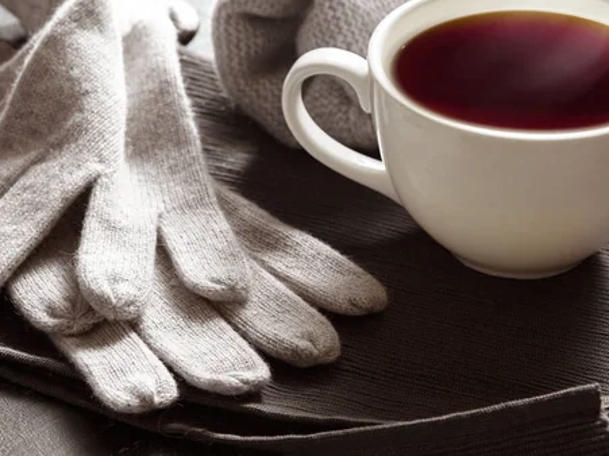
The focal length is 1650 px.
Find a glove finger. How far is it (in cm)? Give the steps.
Pixel: (303, 261)
Edges: (218, 194), (378, 310)
Size in the image = √((378 - 218)² + (310 - 194)²) = 198 px
Actual size ≈ 6.4 cm
Depth = focal length · actual size / size in the image = 1650 · 6.4 / 198 = 53.3 cm
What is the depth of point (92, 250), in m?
0.51
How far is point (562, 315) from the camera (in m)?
0.52
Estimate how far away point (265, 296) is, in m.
0.52
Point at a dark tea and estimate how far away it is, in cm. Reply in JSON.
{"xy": [527, 70], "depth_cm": 51.7}
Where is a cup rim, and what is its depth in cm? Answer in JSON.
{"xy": [527, 134], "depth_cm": 47.1}
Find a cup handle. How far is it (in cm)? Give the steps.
Pixel: (322, 138)
Edges: (307, 53), (399, 203)
Size in the image = √((399 - 307)² + (203 - 53)²) = 176 px
Actual size ≈ 5.7 cm
Depth = focal length · actual size / size in the image = 1650 · 5.7 / 176 = 53.4 cm
